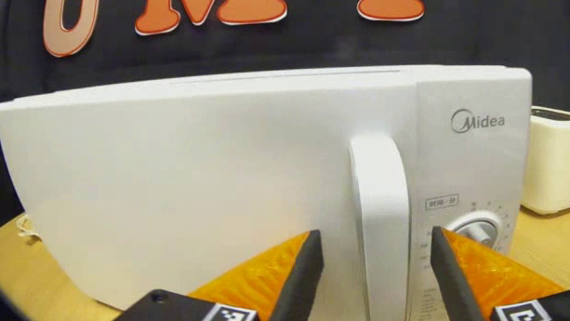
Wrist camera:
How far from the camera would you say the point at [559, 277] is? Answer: About 7.9 inches.
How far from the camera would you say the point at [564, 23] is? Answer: About 15.0 inches.
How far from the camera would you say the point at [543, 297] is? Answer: About 2.4 inches.
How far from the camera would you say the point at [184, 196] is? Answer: About 6.2 inches.
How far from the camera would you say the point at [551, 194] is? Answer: About 11.4 inches.
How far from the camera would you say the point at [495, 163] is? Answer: About 5.2 inches.
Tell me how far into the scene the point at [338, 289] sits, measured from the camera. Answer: About 6.3 inches.
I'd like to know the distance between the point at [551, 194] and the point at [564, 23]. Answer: About 19.9 inches.
